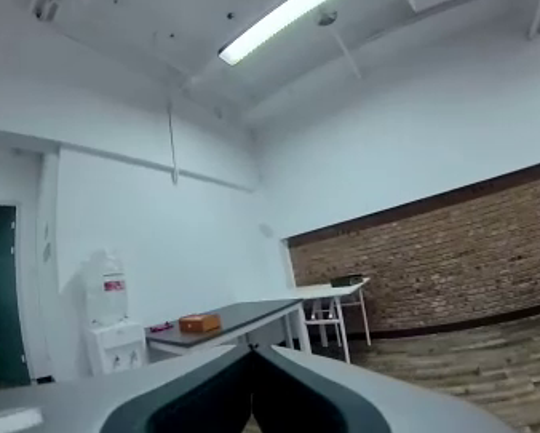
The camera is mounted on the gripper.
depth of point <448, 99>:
1.88 m
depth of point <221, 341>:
1.14 m
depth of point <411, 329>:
2.07 m
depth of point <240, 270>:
2.40 m
